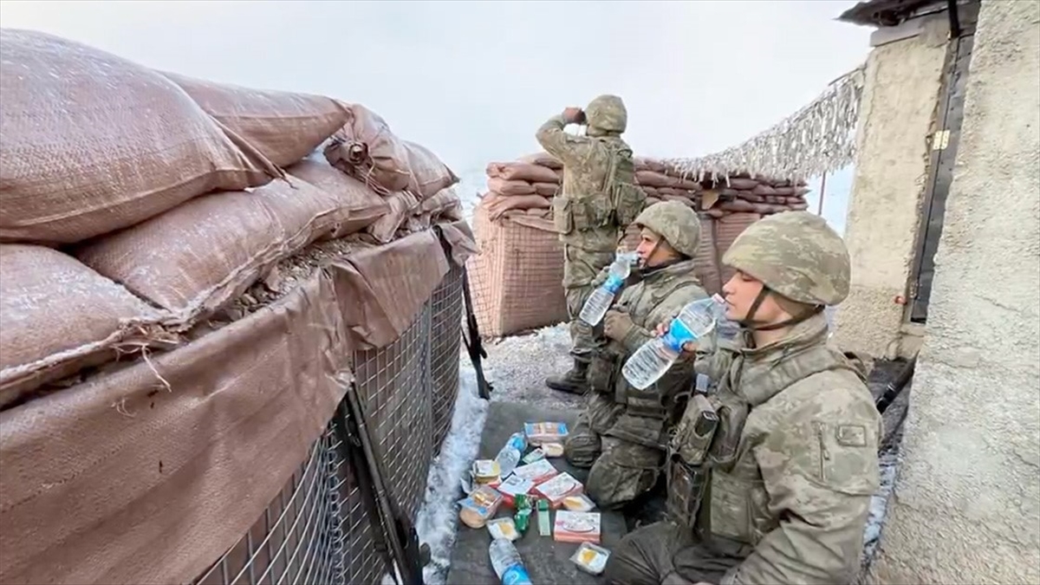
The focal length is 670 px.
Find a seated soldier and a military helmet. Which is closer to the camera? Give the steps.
Seated soldier: pixel (622, 332), depth: about 227.2 cm
Military helmet: pixel (794, 257), depth: about 139.5 cm
Comparison: 139.5 < 227.2
Answer: military helmet
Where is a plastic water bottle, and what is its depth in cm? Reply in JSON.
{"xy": [672, 341], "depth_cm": 160.3}
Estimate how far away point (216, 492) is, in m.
0.816
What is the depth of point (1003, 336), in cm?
136.5
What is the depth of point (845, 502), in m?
1.289
